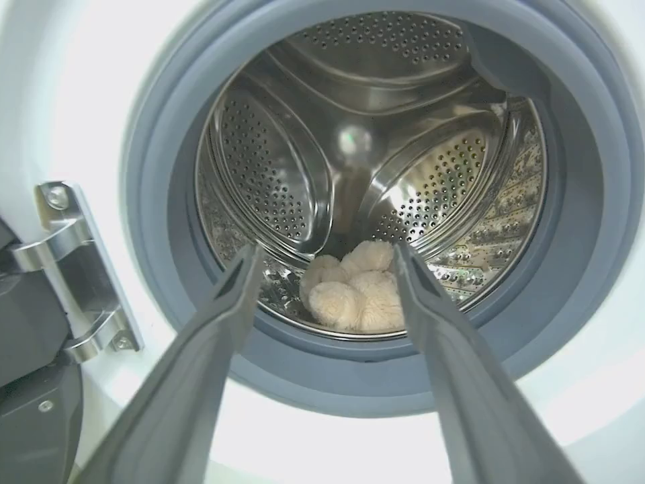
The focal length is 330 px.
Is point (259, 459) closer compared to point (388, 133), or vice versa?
point (259, 459)

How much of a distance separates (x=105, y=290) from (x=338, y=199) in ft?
1.340

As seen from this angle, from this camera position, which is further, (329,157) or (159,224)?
(329,157)

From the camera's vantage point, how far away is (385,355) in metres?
0.348

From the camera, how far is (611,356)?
25.0 centimetres

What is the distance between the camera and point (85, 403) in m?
0.282

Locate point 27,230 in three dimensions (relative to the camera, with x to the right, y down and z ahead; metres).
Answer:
(-0.189, -0.007, 0.210)

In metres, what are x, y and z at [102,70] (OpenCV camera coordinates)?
(-0.121, -0.094, 0.177)

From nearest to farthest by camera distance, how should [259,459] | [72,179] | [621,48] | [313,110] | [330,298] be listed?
1. [621,48]
2. [72,179]
3. [259,459]
4. [330,298]
5. [313,110]

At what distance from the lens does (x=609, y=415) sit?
25.6 cm

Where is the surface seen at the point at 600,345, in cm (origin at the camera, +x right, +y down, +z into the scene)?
(22.1, 8.3, 24.6)

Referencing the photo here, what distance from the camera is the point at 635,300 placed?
8.84 inches

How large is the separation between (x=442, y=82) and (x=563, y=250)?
35.9 centimetres

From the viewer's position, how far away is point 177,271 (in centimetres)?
23.9

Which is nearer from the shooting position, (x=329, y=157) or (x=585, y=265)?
(x=585, y=265)

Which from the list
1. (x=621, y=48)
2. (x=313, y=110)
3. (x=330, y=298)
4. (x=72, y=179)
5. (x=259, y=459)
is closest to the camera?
(x=621, y=48)

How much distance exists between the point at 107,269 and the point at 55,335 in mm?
51

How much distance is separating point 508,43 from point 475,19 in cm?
4.7

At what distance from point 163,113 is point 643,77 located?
26.4 cm

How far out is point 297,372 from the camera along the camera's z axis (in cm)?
30.5

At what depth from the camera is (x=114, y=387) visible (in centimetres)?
27.8

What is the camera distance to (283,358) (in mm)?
314

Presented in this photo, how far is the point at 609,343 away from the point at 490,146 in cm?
38.5
